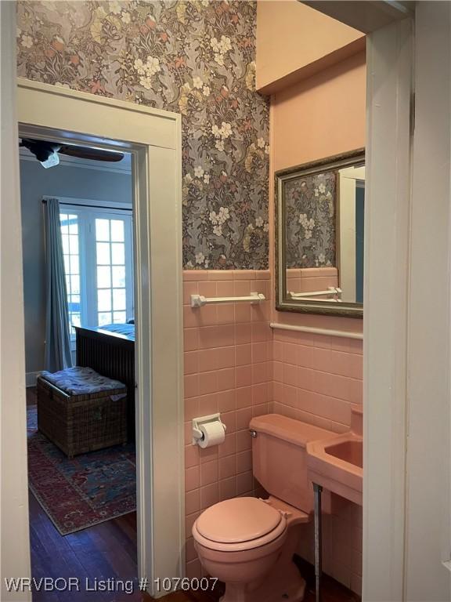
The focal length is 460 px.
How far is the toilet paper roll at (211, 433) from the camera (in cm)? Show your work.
Edge pixels: (211, 421), (211, 447)
Real size: about 12.0 cm
Size in pixels = 447 - 421 = 26 px
Distance = focal length * real size / size in pixels = 460 * 12.0 / 26 = 212.3 cm
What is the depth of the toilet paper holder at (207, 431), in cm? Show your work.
Edge pixels: (208, 415), (208, 448)
Real size: about 15.5 cm
Size in pixels = 448 - 415 = 33 px
Distance = focal length * real size / size in pixels = 460 * 15.5 / 33 = 216.1 cm
